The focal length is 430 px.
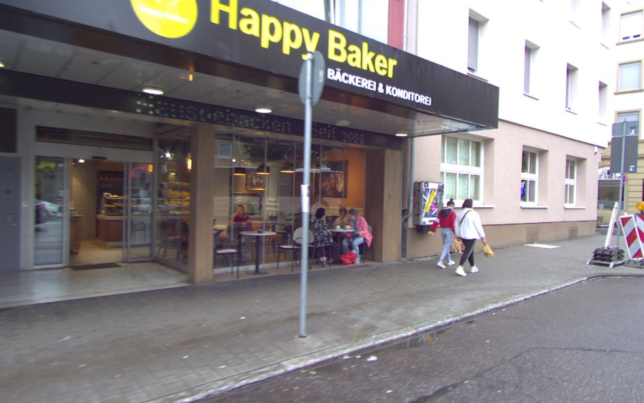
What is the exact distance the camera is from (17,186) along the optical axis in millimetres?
7830

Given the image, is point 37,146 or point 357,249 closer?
point 37,146

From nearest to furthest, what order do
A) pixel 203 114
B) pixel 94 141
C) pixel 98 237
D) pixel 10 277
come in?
1. pixel 203 114
2. pixel 10 277
3. pixel 94 141
4. pixel 98 237

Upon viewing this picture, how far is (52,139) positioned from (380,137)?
6816 millimetres

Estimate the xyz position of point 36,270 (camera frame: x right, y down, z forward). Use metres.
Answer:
(-5.38, 1.24, 7.96)

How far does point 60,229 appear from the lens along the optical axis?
27.9 feet

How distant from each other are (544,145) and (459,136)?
4.79m

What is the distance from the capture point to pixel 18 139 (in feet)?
25.6

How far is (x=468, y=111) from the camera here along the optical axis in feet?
25.8

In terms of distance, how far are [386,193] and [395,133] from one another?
4.53 feet

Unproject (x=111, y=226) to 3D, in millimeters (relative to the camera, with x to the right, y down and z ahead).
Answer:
(-5848, 674, 11740)

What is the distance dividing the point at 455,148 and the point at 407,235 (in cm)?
352

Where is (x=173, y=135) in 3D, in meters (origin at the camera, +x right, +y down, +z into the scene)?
(-3.37, -1.43, 9.64)

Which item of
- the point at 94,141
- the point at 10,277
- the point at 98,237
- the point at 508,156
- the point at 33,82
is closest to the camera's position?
the point at 33,82

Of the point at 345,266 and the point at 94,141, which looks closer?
the point at 345,266

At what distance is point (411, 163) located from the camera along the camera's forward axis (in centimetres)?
1043

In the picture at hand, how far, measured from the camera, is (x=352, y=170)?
1150 cm

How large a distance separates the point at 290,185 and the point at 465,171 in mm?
5423

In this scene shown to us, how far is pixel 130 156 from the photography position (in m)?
9.11

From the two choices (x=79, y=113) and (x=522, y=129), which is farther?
(x=522, y=129)

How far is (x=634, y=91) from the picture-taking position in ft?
91.1

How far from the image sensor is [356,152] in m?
11.4

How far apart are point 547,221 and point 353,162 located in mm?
8531
